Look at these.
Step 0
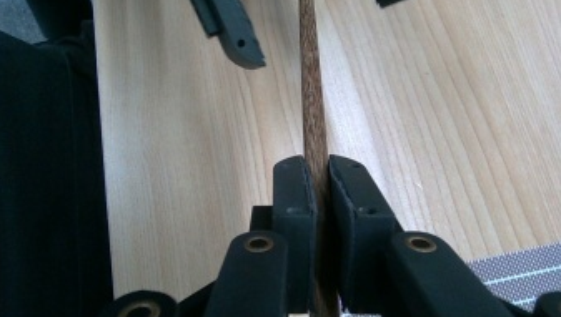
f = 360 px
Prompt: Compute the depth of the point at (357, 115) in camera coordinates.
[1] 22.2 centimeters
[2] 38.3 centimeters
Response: [1] 22.2 centimeters

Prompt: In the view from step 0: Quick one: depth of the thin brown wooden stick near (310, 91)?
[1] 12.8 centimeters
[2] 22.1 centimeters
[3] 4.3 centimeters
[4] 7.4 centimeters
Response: [1] 12.8 centimeters

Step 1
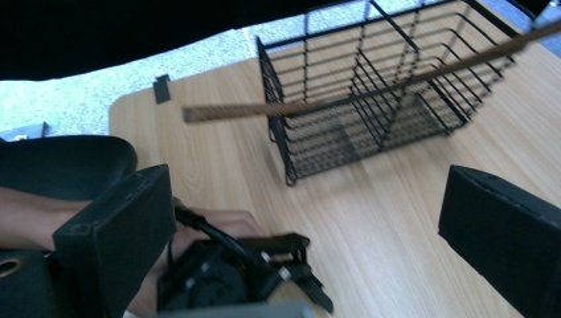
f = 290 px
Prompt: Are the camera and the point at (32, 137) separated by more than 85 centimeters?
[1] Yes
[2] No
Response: [1] Yes

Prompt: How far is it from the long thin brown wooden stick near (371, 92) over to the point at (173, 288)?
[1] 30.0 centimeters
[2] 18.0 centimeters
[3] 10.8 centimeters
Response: [2] 18.0 centimeters

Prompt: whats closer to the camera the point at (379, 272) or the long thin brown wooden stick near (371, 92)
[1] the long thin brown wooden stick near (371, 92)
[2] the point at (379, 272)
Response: [1] the long thin brown wooden stick near (371, 92)

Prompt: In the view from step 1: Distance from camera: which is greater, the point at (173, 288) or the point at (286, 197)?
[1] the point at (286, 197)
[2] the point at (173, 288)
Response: [1] the point at (286, 197)

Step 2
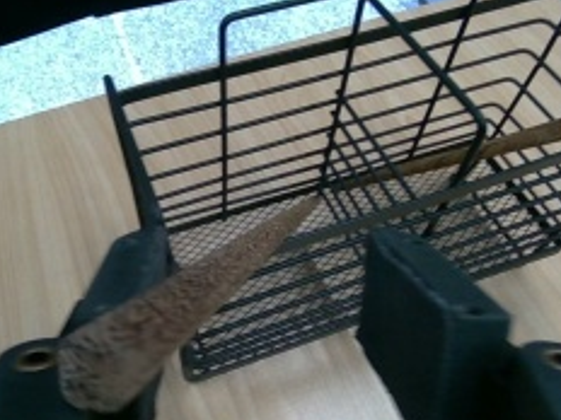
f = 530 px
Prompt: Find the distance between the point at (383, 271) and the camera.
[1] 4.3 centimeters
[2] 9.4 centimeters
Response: [2] 9.4 centimeters

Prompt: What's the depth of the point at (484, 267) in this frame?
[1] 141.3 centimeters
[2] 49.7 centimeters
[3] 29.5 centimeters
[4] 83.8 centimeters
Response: [3] 29.5 centimeters

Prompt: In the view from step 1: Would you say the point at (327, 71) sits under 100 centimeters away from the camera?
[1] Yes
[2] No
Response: [1] Yes

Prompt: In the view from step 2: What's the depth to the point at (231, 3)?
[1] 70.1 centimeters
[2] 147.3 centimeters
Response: [2] 147.3 centimeters

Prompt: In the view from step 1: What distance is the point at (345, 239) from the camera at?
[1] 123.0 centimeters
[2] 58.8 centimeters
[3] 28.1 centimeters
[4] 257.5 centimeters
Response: [3] 28.1 centimeters

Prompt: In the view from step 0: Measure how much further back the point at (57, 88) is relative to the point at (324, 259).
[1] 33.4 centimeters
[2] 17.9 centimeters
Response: [2] 17.9 centimeters

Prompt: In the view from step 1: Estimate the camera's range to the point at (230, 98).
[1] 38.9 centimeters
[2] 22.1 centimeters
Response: [1] 38.9 centimeters

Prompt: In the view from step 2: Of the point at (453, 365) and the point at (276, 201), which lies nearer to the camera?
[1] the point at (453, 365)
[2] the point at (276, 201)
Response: [1] the point at (453, 365)

